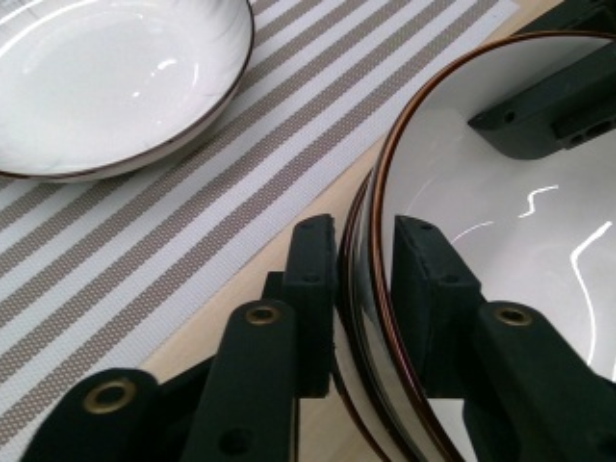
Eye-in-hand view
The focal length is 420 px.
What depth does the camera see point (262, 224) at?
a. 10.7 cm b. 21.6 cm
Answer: b
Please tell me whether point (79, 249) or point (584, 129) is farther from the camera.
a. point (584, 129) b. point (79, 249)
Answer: b
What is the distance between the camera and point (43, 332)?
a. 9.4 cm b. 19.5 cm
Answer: b
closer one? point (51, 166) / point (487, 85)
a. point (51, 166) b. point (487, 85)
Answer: b
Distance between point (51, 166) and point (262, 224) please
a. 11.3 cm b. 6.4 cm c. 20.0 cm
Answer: a
